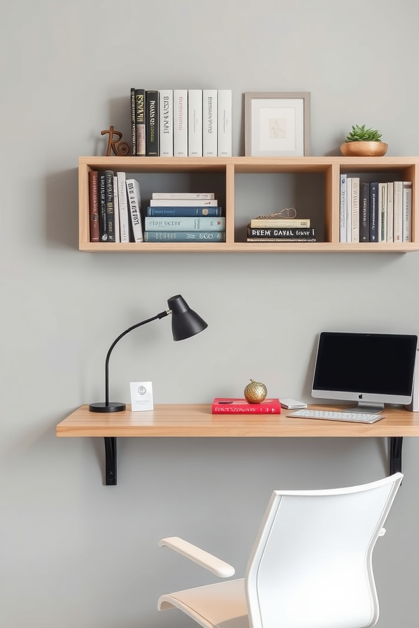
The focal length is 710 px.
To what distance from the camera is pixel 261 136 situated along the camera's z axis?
239 cm

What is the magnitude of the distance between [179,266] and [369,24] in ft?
3.42

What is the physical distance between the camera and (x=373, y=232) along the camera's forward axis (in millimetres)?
2263

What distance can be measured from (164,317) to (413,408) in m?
0.88

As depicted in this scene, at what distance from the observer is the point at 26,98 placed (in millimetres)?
2469

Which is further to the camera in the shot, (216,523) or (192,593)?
(216,523)

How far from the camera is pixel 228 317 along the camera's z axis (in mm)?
2453

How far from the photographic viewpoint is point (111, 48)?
8.09ft

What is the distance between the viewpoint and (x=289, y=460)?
242 centimetres

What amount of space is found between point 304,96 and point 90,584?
5.94ft

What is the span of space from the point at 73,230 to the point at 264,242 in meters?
0.67

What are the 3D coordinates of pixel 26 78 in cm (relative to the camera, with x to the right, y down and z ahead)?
(-62, -79, 247)

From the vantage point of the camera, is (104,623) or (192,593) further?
(104,623)

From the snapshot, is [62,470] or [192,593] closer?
[192,593]

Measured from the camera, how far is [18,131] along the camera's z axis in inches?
97.4

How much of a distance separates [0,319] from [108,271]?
40 centimetres

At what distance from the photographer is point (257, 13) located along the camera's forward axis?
8.04 feet

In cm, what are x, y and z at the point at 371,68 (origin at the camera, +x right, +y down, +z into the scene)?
(55, -83, 244)

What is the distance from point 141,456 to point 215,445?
0.26 metres

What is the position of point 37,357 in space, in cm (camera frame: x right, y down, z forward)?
(-59, 15, 247)

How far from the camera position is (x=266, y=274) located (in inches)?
96.3
